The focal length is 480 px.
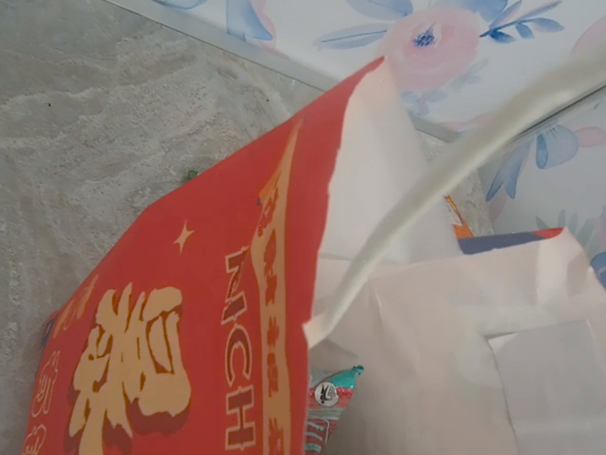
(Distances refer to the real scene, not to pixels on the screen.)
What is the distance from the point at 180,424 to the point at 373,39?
0.533 metres

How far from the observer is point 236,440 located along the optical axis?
9.6 cm

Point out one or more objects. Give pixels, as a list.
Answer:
- cord handle (548, 100)

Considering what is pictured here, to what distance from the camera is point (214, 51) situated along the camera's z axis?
473 millimetres

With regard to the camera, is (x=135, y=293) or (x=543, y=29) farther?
(x=543, y=29)

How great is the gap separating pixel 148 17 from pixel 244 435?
0.441 meters

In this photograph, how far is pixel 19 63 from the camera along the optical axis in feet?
1.135

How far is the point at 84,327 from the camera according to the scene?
191 millimetres

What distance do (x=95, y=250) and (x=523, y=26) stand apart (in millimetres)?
542

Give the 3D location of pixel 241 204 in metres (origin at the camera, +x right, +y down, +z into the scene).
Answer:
(-0.017, -0.005, 0.127)

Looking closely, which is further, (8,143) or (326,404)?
(8,143)

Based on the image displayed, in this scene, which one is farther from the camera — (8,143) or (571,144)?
(571,144)

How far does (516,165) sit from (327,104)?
0.729 m

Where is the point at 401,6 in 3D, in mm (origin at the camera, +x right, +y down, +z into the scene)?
(106, -222, 537)

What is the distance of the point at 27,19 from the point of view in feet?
1.187

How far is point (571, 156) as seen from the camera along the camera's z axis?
711mm

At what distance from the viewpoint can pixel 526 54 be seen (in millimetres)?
645

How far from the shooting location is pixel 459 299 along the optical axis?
20.6cm
